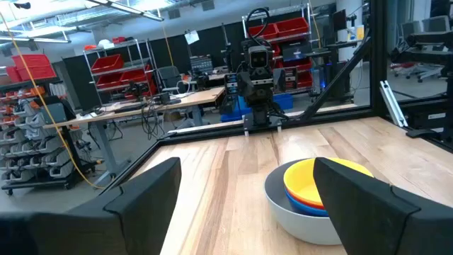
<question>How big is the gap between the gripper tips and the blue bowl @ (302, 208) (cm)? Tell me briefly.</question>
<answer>Around 23 centimetres to the blue bowl @ (302, 208).</answer>
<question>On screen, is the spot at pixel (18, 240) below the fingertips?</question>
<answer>Yes.</answer>
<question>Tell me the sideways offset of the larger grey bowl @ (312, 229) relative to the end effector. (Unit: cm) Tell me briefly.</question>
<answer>It comes to 9 centimetres right.</answer>
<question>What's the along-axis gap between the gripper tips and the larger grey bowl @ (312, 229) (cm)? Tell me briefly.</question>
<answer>Something like 13 centimetres.</answer>
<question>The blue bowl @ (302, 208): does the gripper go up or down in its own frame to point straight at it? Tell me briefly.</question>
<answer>It's down in the gripper's frame.</answer>
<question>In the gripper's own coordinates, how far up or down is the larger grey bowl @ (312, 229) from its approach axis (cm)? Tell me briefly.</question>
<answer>Shift 16 centimetres down to line up.</answer>
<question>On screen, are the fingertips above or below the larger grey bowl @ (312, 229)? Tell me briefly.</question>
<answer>In the photo, the fingertips are above the larger grey bowl @ (312, 229).</answer>
